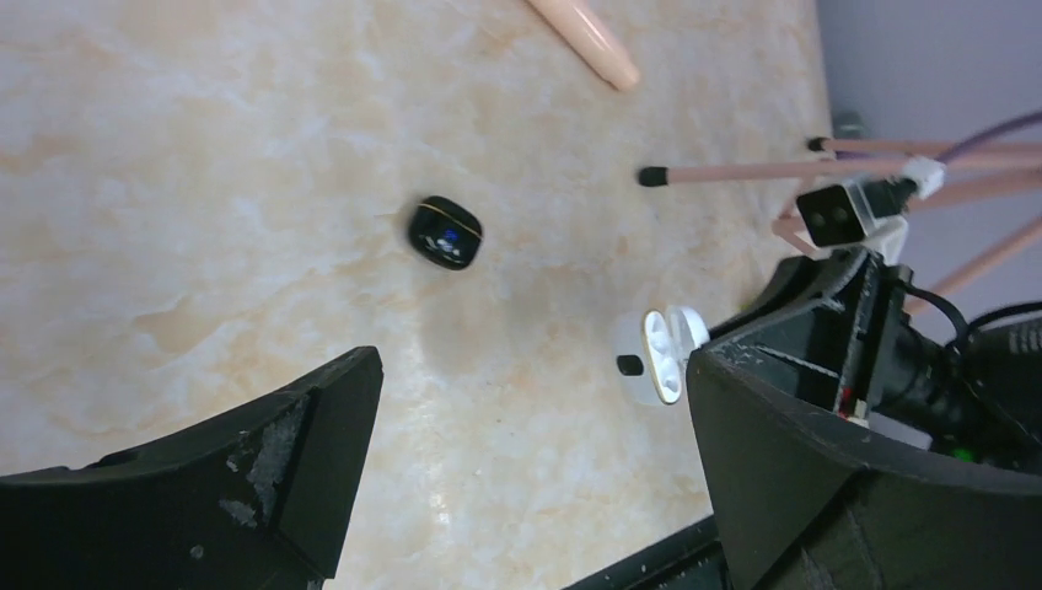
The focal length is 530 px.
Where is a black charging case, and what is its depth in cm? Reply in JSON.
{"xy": [442, 226], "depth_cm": 36.8}
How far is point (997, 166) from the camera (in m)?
0.415
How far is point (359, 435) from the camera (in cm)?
13.2
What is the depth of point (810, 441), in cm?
8.4
